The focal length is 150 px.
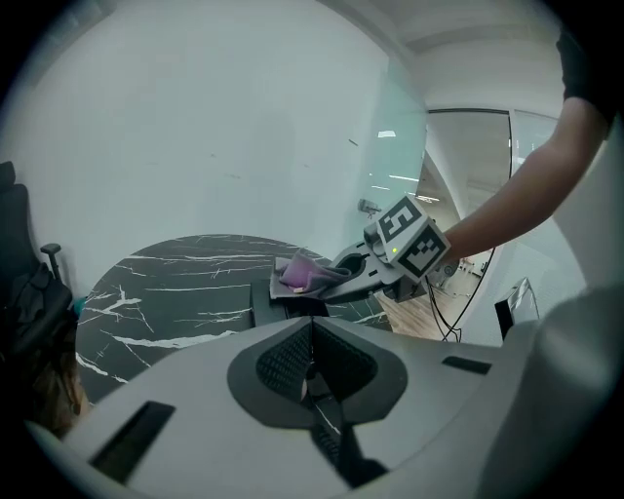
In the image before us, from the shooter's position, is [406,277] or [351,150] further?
[351,150]

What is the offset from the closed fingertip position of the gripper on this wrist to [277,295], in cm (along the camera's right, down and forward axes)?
(-5.6, 1.6, 9.2)

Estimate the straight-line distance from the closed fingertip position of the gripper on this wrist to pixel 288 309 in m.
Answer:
0.116

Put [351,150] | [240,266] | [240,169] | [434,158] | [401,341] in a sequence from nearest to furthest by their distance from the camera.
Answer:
[401,341] → [240,266] → [240,169] → [351,150] → [434,158]

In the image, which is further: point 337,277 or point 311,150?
point 311,150

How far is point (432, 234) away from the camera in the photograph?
130 millimetres

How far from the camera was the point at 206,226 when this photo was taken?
0.626m

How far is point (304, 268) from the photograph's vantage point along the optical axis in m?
0.211

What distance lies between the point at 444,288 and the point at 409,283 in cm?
352.1

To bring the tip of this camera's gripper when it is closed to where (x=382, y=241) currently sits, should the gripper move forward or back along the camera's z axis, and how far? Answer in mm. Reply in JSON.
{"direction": "forward", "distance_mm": 60}

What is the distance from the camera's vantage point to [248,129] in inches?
22.24

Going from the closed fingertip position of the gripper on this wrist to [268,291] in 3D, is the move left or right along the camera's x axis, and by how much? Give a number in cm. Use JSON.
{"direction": "left", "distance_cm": 7.3}

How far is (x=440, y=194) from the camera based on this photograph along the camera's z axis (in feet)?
10.845

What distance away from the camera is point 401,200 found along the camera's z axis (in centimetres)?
17.1

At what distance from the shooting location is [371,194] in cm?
107.8

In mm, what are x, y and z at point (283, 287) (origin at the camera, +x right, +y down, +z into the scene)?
(-41, 60, 211)

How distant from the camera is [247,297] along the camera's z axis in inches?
12.50

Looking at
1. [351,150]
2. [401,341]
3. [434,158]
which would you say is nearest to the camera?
[401,341]

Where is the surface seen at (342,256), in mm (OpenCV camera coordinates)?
(54, 16, 248)

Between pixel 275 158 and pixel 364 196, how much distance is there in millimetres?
694

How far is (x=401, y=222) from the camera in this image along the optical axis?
0.154 m

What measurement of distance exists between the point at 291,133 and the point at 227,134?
32.3 cm

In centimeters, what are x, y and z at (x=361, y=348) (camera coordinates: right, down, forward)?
(2.6, 5.2, 6.5)

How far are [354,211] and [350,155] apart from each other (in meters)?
0.390

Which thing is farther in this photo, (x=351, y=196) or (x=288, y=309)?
(x=351, y=196)

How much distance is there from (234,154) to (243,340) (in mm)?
780

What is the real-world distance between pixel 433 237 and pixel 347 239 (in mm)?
983
